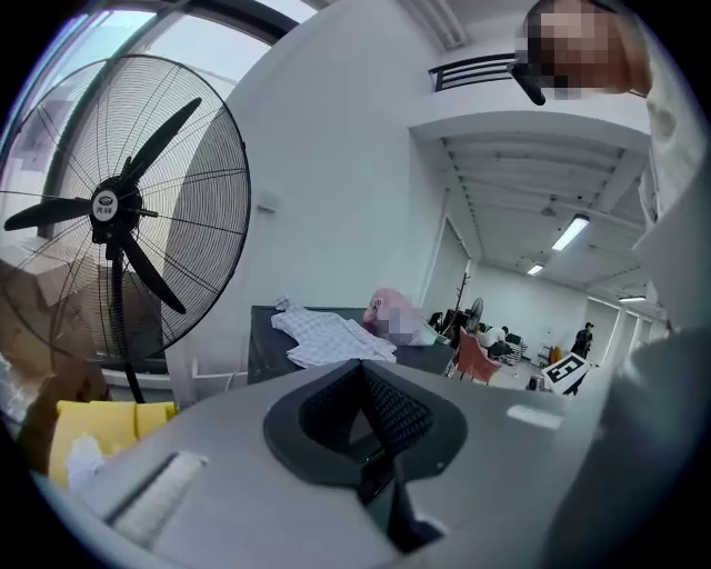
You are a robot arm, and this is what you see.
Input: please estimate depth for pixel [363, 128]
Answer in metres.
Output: 0.856
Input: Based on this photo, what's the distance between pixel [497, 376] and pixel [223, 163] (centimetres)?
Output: 446.0
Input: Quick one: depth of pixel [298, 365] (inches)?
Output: 11.3
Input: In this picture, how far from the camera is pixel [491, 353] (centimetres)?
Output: 334.8
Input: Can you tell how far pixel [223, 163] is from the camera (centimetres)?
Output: 34.2
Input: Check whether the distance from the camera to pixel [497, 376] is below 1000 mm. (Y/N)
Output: N.
